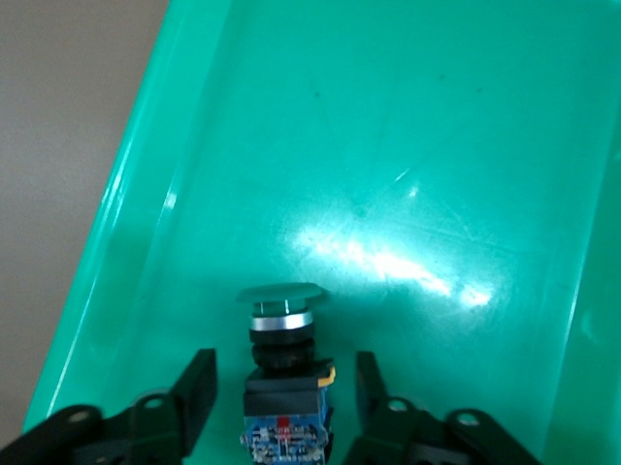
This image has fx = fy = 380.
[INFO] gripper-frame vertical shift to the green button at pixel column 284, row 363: 0.5 cm up
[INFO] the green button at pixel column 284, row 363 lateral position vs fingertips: 0.1 cm to the left
